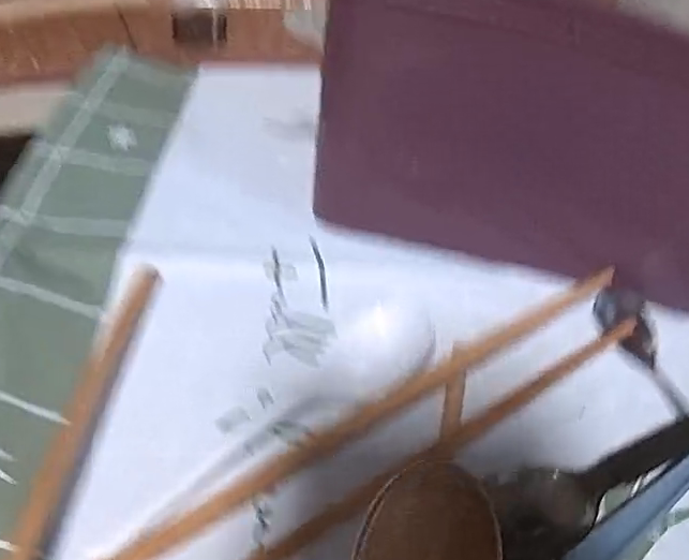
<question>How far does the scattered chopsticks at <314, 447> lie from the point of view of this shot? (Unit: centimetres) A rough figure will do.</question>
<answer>20 cm.</answer>
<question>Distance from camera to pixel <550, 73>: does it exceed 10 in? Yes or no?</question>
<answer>No.</answer>
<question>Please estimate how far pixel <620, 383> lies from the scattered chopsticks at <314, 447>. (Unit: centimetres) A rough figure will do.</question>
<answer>12 cm.</answer>
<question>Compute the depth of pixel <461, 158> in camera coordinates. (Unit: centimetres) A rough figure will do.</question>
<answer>25 cm.</answer>
